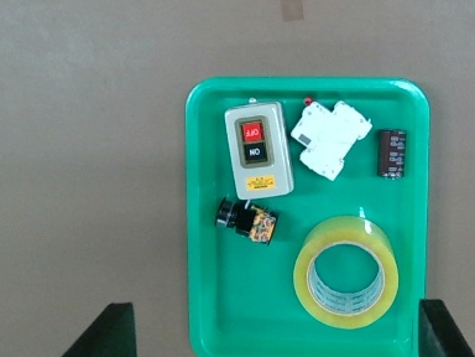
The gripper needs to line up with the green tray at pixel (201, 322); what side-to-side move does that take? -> The lateral offset of the green tray at pixel (201, 322) from the gripper fingertips is 4.5 inches left.
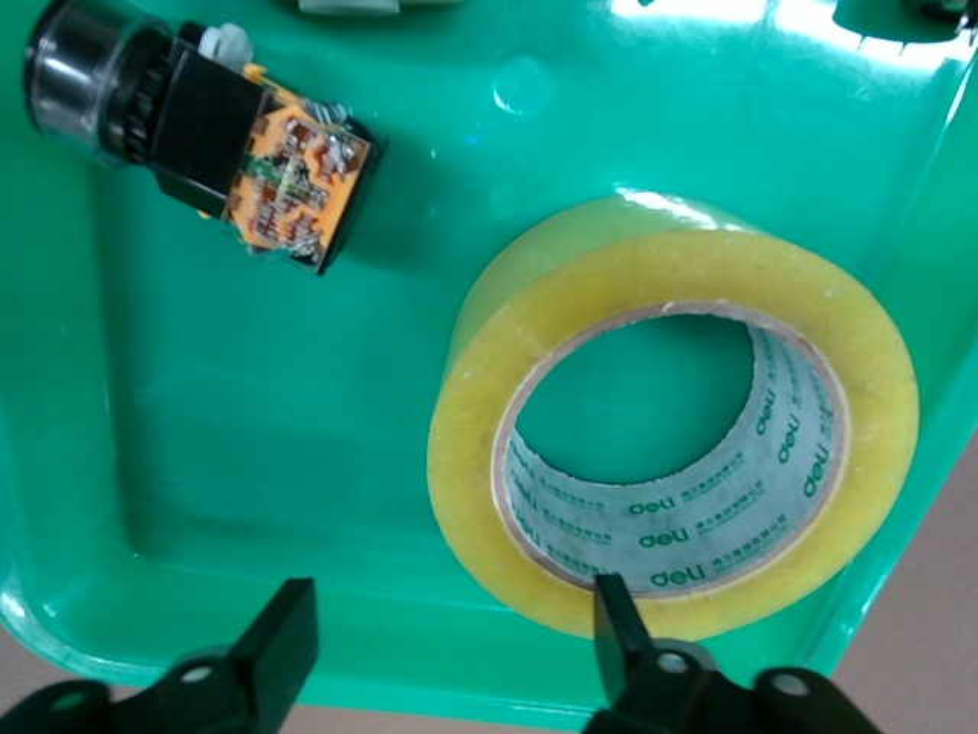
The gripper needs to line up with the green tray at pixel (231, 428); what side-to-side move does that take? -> The lateral offset of the green tray at pixel (231, 428) from the gripper fingertips is 2.8 inches left.
